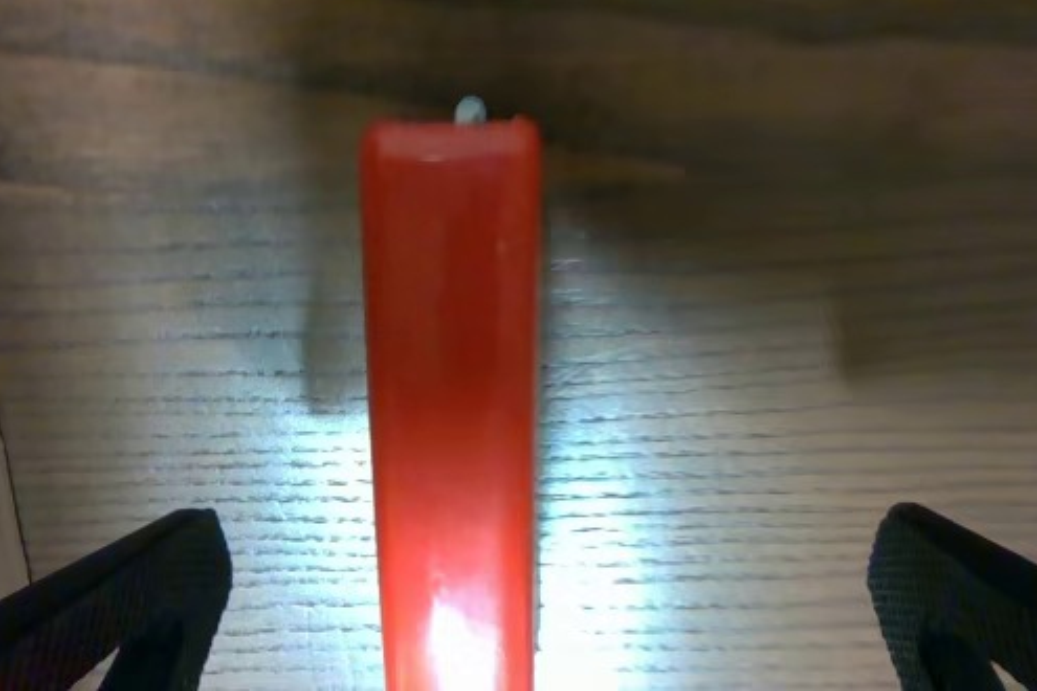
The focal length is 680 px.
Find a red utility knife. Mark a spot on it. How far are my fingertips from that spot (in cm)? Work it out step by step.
Where the fingertips would meet: at (543, 560), depth ≈ 9.5 cm
Red utility knife: at (451, 197), depth ≈ 8.0 cm
Ahead = object depth - fingertip depth = 8.0 - 9.5 = -1.5 cm
Right of the fingertips ≈ -1.1 cm
Down from the fingertips ≈ -4.8 cm
Total distance = √(ahead² + right² + down²) = √((-1.5)² + (-1.1)² + (-4.8)²) = 5.1 cm
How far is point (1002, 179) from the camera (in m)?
0.108
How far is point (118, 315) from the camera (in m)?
0.117
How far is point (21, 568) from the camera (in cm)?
12.8
